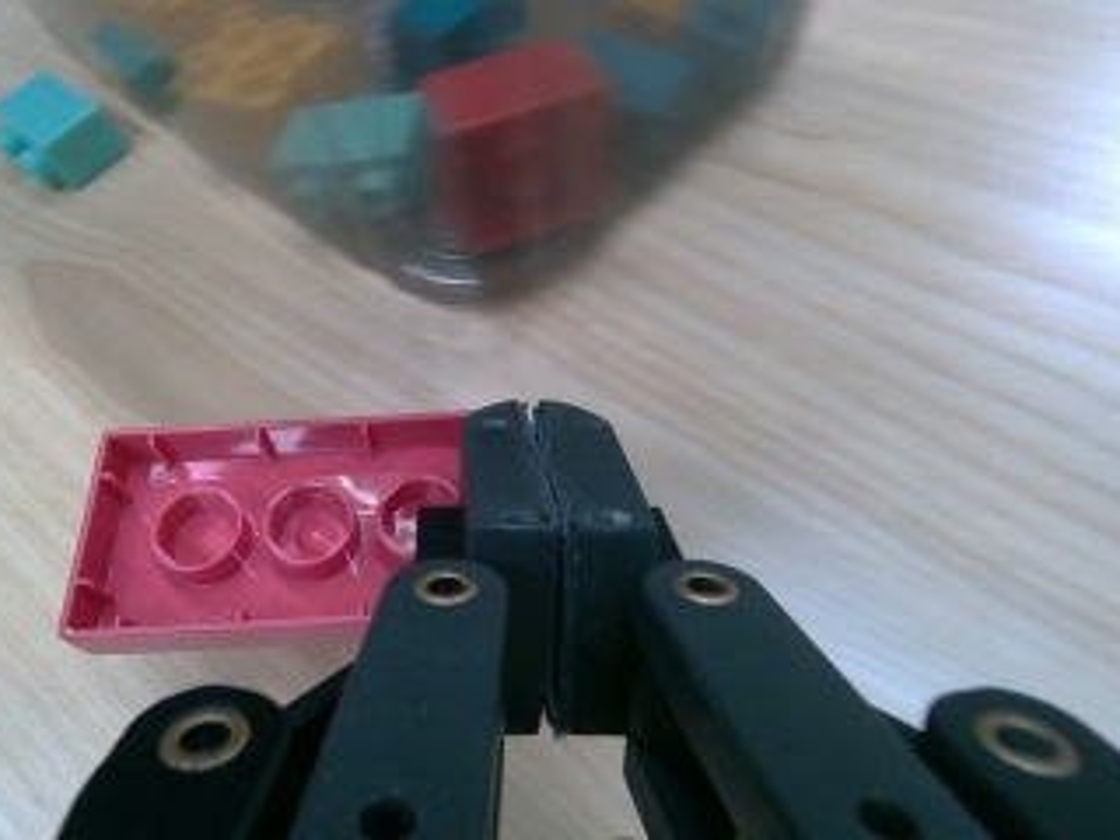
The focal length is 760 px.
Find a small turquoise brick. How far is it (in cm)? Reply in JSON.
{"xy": [57, 138], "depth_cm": 19.6}
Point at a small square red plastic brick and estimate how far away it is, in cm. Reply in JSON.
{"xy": [533, 173], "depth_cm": 15.5}
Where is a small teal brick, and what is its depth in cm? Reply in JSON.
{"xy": [127, 57], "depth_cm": 23.7}
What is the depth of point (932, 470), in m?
0.13
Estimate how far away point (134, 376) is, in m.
0.17
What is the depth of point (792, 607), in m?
0.12
